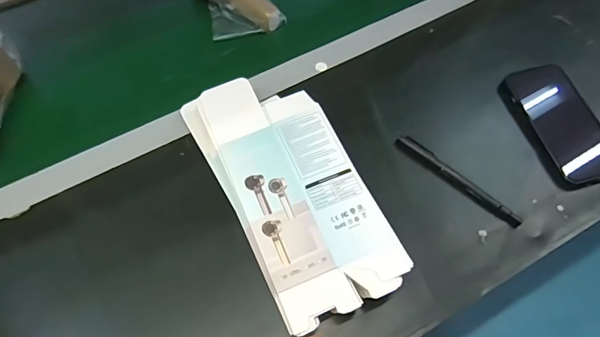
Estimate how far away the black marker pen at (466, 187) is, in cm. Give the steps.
Opposite edges: (397, 137), (520, 225)
Real size parallel to the image plane ≈ 15.9 cm
Apparent size = sqrt((520 - 397)^2 + (225 - 137)^2) = 151 px
Focal length ≈ 430 px
Distance from the camera = focal length * real size / apparent size = 430 * 15.9 / 151 = 45.3 cm
